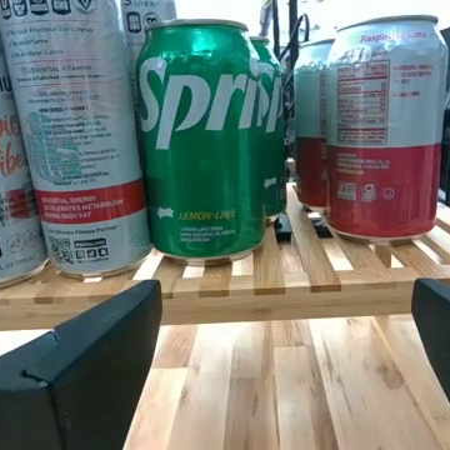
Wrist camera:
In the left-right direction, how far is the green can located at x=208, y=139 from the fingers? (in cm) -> 3.3 centimetres left
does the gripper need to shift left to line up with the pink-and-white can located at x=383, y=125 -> no
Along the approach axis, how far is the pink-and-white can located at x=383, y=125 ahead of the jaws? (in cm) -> ~12.5 centimetres
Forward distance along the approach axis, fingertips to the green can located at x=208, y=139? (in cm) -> ~10.3 centimetres
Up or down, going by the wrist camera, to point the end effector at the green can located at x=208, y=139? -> up
